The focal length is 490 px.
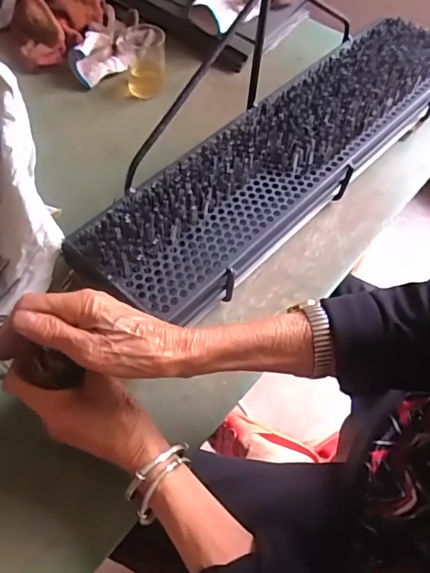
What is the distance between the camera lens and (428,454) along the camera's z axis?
40.1 centimetres

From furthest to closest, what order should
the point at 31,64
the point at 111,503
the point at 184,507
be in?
the point at 31,64, the point at 111,503, the point at 184,507

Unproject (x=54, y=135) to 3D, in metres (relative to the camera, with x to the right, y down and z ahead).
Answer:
(-0.223, -0.210, 0.663)

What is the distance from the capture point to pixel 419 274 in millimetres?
1388

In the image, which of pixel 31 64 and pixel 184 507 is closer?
pixel 184 507

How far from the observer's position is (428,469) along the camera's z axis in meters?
0.39

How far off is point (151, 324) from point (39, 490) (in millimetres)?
188

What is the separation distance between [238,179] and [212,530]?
34.5 cm

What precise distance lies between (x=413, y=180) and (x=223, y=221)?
307mm

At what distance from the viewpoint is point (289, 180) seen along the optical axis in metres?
0.54

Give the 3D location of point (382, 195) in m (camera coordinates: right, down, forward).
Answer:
(0.217, -0.120, 0.642)

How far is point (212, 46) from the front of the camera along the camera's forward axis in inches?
29.57

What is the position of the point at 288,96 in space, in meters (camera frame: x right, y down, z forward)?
(0.089, -0.232, 0.594)

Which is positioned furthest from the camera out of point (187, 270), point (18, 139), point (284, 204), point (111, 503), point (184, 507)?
point (18, 139)

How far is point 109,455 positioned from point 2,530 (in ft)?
0.38

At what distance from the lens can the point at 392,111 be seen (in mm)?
614

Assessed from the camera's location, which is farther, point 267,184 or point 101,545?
point 267,184

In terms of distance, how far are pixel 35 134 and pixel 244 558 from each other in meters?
0.57

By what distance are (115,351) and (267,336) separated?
117 millimetres

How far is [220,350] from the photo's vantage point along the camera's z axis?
0.37m

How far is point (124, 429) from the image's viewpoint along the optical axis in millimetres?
390

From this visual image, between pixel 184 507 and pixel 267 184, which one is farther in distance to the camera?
pixel 267 184

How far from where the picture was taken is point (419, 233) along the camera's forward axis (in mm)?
1367
